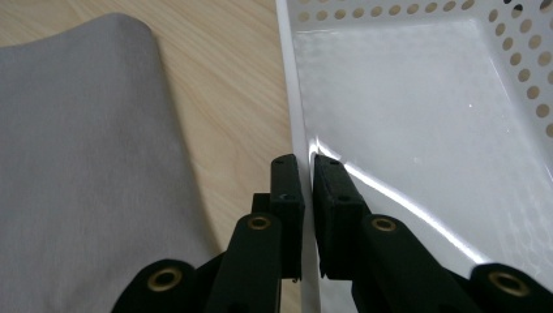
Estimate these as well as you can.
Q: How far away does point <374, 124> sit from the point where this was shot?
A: About 7.8 inches from the camera.
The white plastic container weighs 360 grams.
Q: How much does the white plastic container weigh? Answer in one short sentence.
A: The white plastic container weighs 360 grams.
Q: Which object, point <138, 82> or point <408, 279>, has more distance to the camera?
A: Point <138, 82> is further.
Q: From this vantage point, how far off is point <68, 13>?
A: The camera is 10.3 inches from point <68, 13>.
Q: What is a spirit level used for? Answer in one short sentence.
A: A spirit level is used to check whether a surface is horizontal or vertical.
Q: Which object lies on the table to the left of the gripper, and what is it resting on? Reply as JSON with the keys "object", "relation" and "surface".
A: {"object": "grey cloth", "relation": "on", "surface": "wooden table"}
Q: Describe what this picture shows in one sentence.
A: A black two-fingered gripper is closed around the edge of a white plastic basket, with a grey cloth lying beside it on a light wooden surface.
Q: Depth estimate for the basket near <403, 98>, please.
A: Maybe 8.0 inches.
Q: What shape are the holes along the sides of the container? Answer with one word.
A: Round
